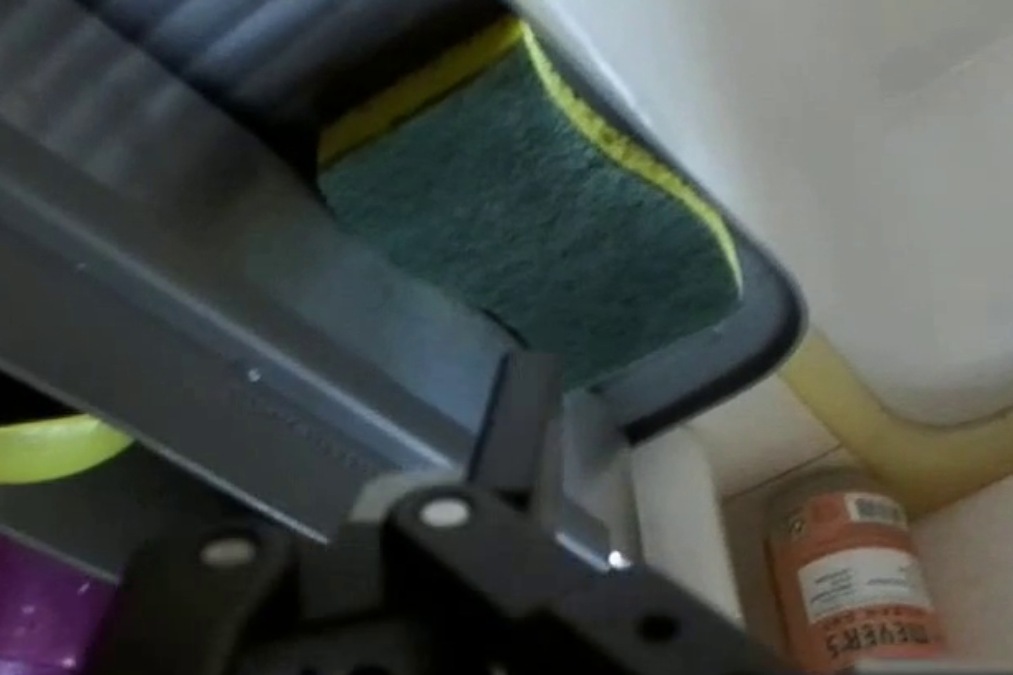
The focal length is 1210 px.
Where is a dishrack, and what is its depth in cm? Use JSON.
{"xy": [81, 292], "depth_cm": 25.1}
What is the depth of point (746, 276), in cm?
39.2
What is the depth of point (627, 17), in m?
0.440
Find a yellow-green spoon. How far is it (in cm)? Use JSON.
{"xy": [23, 448], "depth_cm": 25.0}
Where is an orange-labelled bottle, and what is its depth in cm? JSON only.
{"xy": [860, 575], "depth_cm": 53.0}
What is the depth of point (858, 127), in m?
0.645
